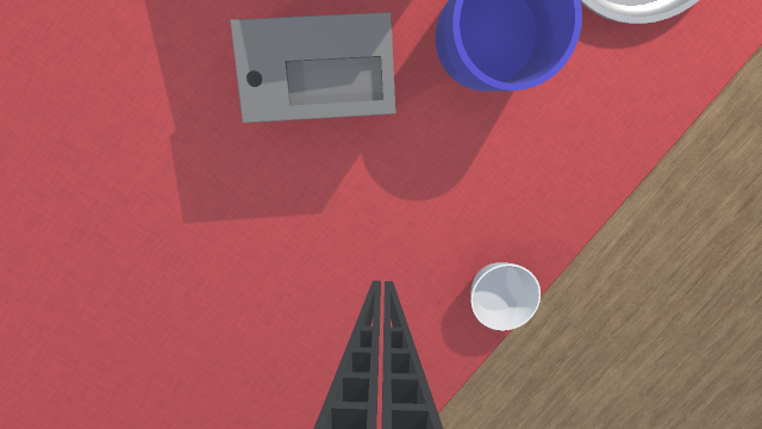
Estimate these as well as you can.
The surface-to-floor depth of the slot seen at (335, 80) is 0.7 cm.
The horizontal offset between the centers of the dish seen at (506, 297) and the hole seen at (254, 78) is 24.0 cm.
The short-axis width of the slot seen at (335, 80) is 2.6 cm.
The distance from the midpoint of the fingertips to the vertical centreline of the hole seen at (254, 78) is 9.5 cm.
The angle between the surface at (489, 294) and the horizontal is 0°.
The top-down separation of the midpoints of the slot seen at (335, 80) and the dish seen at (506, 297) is 20.6 cm.
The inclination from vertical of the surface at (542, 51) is 1°.
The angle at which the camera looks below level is 76°.
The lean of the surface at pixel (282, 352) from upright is 90°.
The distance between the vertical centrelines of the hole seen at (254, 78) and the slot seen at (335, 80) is 4.9 cm.
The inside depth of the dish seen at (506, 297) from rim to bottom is 2.1 cm.
